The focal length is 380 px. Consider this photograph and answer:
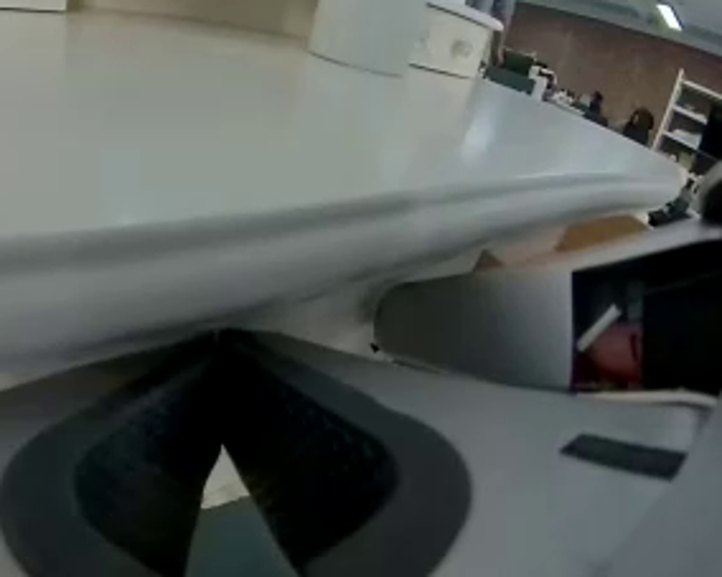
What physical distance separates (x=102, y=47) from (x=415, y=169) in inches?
6.07

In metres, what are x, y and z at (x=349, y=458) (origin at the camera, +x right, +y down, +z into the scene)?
(-0.001, 0.036, 0.086)

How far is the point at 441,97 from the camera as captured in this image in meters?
0.257

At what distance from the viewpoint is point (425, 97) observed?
0.239 metres

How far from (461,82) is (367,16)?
0.209 meters

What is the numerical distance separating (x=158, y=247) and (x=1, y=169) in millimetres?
46

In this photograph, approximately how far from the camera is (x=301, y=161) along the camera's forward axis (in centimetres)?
10.6

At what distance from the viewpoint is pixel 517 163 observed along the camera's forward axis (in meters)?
0.169

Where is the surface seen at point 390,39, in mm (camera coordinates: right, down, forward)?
(36, -191, 271)

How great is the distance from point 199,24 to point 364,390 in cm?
36.5

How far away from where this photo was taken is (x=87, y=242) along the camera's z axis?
5.0cm

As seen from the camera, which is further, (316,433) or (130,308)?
(316,433)

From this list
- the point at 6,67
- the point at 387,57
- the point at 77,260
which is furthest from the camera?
the point at 387,57

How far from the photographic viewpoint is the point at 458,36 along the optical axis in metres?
0.441

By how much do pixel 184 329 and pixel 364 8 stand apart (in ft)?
0.927

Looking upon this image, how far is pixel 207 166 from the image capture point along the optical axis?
0.291 ft

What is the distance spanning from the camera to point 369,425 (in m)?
0.082

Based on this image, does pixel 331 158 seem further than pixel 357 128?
No

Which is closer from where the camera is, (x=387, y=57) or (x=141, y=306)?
(x=141, y=306)

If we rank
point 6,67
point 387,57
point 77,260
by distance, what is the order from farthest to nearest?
point 387,57 > point 6,67 > point 77,260

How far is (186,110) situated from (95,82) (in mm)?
37

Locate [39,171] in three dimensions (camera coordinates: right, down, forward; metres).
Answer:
(-0.069, -0.021, 0.061)

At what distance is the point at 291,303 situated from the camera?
0.318 feet
